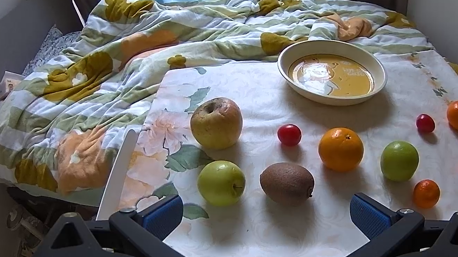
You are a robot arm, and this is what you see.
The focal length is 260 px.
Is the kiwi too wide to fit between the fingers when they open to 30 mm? yes
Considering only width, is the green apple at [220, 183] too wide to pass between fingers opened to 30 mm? yes
